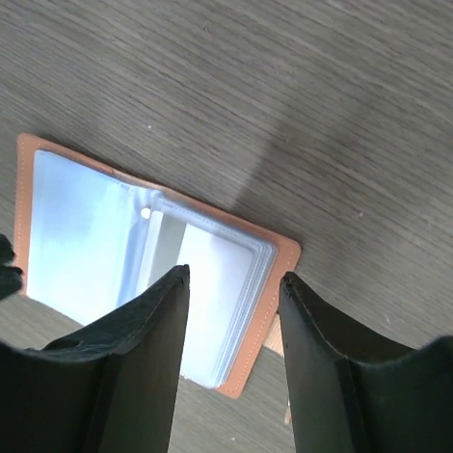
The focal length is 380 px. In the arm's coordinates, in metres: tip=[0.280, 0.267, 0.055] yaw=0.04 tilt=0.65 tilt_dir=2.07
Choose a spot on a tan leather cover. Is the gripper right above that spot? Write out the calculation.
Tan leather cover: at (288, 250)
Where the gripper would land: (254, 251)
Offset right in the picture ≈ 0.015 m
Offset up in the picture ≈ -0.001 m
Picture right, in the arm's axes = (cos(yaw), sin(yaw)) = (cos(0.04), sin(0.04)) = (0.999, 0.040)
Picture up, in the arm's axes = (-sin(yaw), cos(yaw)) = (-0.040, 0.999)
Move = offset right * picture right + offset up * picture up = 0.015 * (0.999, 0.040) + (-0.001) * (-0.040, 0.999) = (0.015, 0.000) m
Goal = tip + move = (0.280, 0.267) + (0.015, 0.000) = (0.295, 0.267) m
Distance to move = sqrt(0.015^2 + 0.000^2) = 0.015 m
Lined up (within 0.02 m)? 0.015 < 0.02, so yes
